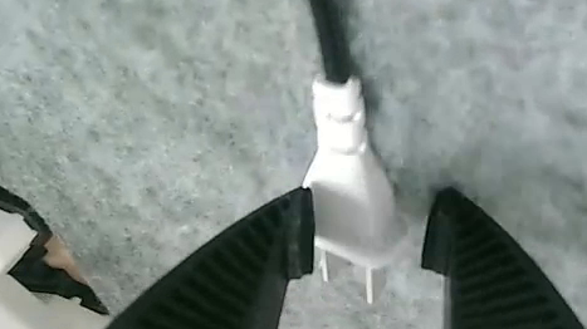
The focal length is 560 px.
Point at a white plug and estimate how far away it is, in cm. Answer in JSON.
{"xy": [361, 229], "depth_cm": 12.6}
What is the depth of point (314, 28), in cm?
10.7
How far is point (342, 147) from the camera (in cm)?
11.4
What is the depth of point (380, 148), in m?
0.12
